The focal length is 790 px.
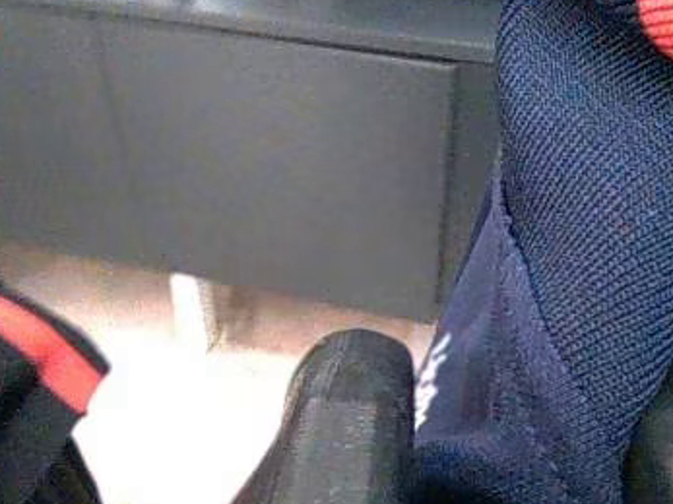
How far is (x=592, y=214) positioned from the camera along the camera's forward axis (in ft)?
0.230

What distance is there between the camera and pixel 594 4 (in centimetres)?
7.2

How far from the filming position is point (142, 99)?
0.875 meters

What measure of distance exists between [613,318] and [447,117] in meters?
0.720

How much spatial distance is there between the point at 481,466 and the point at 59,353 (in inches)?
7.47

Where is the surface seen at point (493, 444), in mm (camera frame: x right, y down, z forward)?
(15, 19, 75)

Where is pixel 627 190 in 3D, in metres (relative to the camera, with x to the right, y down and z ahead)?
(0.026, -0.006, 0.069)

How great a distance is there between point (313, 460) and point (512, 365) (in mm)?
22

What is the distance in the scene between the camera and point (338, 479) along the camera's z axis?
63 millimetres

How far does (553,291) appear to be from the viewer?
0.072 meters

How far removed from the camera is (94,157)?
0.939 metres

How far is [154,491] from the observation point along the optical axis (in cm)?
98.5

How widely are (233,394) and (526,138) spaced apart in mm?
1078

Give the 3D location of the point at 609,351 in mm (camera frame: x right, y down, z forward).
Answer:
(25, 9, 67)

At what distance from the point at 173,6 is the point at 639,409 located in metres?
0.811

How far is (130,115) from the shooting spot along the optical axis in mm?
890

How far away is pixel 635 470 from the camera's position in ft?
0.218

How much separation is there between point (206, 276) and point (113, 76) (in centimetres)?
25.2
